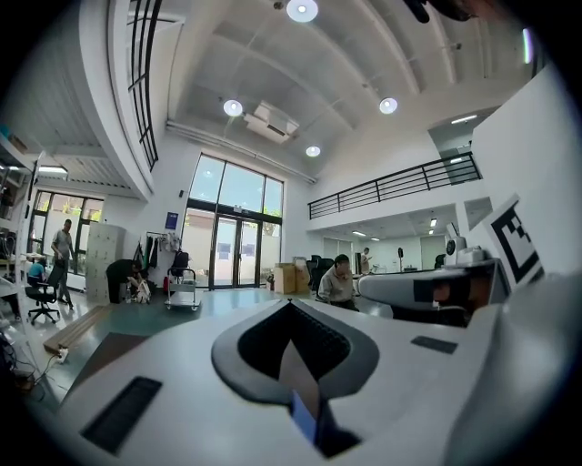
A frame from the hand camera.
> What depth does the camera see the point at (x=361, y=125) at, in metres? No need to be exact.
4.3 meters
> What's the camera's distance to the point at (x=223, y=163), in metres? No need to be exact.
4.3 meters
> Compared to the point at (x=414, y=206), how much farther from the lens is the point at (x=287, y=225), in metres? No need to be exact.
2.5 meters
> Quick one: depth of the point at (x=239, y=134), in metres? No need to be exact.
4.2 meters
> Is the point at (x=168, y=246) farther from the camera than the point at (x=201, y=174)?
no
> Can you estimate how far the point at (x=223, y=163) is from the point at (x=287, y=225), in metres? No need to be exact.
3.4 meters
